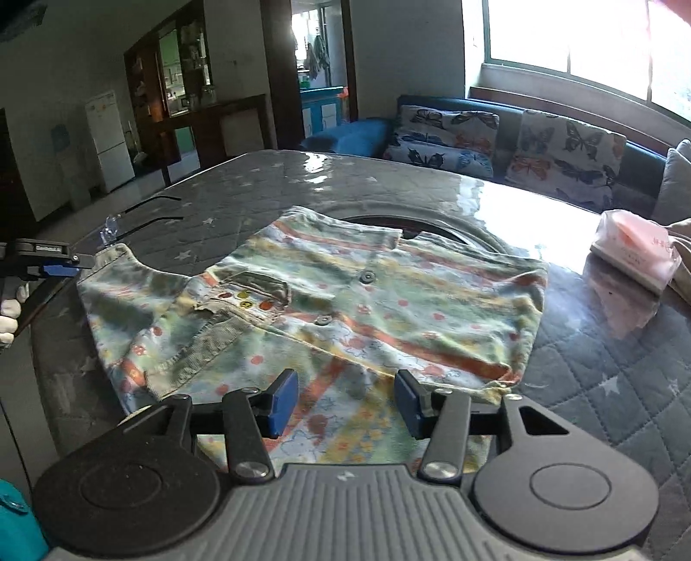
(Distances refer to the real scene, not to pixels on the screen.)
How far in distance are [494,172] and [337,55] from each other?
10.604ft

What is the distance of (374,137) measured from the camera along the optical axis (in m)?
1.650

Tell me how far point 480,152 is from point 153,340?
178.1cm

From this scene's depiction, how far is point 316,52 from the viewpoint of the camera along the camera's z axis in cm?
322.1

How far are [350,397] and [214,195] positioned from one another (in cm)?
50.4

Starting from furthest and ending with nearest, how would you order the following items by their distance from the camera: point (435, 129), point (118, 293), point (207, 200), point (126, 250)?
point (435, 129), point (207, 200), point (126, 250), point (118, 293)

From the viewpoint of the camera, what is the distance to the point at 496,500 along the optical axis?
0.045 meters

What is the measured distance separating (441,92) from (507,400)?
7.031ft

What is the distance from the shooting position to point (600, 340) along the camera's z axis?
0.221 meters

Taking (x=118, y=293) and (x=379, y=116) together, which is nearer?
(x=118, y=293)

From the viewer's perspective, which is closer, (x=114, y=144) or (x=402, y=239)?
(x=402, y=239)

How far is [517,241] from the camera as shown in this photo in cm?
35.4

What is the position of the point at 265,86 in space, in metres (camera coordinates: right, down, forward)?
(-0.699, -1.872, 2.303)

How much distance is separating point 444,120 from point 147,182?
3681 mm

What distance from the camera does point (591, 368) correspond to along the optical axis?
0.661ft

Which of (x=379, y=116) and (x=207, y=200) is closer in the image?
(x=207, y=200)

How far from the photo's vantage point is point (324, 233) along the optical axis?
0.393 metres

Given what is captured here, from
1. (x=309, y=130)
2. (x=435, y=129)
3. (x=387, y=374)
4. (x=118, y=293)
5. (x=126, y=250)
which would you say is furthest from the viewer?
(x=309, y=130)

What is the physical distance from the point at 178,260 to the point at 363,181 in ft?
1.090

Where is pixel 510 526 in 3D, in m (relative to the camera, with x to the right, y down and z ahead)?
(0.028, 0.038, 0.039)

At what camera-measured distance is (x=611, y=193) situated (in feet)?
3.858

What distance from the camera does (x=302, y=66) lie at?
3.204m

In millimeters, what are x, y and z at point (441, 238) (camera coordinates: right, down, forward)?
(114, -72, 364)
